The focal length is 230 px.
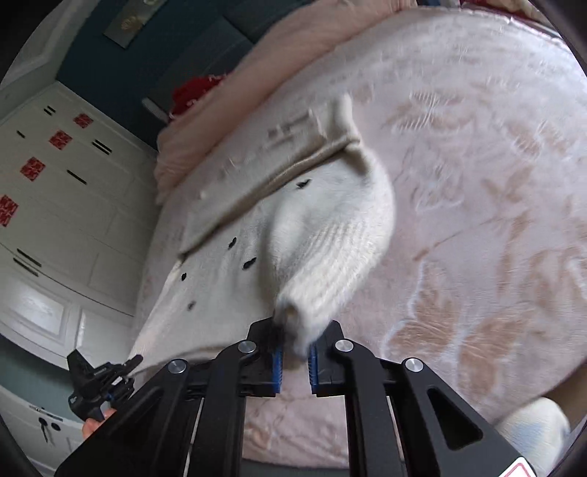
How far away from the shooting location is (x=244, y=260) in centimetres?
31.6

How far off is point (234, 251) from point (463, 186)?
1.076ft

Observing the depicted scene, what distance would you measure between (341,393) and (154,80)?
6.601 ft

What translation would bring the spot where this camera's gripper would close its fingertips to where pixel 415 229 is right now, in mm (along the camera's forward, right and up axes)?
(74, 120, 52)

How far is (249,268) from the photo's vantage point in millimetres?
298

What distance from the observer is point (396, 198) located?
0.762ft

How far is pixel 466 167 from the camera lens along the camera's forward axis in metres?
0.18

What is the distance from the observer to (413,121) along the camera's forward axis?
10.25 inches

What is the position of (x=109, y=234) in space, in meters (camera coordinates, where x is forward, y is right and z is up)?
(1.091, -1.185, 0.064)

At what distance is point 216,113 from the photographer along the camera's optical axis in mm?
769

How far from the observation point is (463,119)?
204 millimetres

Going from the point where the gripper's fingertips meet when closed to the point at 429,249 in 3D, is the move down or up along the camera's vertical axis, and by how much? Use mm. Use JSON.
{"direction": "up", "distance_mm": 32}

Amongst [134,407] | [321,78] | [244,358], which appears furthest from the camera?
[321,78]

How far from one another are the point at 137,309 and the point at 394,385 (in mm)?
843

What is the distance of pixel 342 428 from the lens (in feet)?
0.50

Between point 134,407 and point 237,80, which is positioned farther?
point 237,80

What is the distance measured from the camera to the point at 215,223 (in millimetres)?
443

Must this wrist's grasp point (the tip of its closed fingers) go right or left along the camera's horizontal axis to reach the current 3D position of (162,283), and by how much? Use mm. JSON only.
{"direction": "left", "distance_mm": 363}

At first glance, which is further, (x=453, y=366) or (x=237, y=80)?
(x=237, y=80)

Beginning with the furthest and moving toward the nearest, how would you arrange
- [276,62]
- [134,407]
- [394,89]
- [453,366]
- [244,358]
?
[276,62] > [394,89] > [453,366] > [244,358] > [134,407]

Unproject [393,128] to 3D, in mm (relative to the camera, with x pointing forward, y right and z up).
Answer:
(278, 146, 169)

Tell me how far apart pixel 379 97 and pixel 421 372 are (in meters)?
0.43

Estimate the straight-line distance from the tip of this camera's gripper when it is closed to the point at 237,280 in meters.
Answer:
0.19

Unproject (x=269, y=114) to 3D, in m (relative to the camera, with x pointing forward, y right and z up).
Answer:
(0.619, -0.077, 0.403)

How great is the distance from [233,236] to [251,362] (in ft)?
1.06

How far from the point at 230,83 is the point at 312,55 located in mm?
355

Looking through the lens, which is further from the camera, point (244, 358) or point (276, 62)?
point (276, 62)
